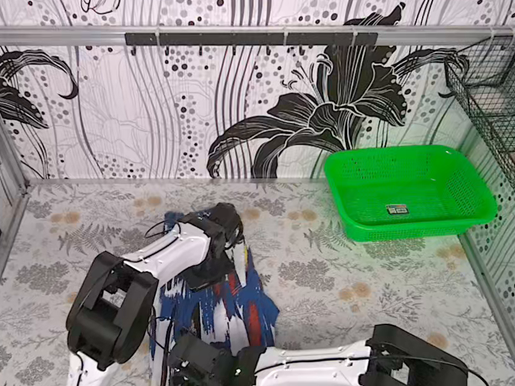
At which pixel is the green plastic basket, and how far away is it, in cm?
(376, 197), 118.5 cm
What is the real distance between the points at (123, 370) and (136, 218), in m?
0.40
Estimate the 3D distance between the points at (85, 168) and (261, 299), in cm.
61.6
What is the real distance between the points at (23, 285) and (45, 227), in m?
0.17
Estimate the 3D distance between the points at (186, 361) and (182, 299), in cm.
31.9
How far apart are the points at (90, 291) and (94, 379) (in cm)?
12.0
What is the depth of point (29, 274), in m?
1.05
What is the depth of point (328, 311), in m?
0.99
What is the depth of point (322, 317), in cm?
97.4
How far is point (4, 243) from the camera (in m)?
1.17
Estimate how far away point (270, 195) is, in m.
1.21
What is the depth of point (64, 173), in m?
1.26
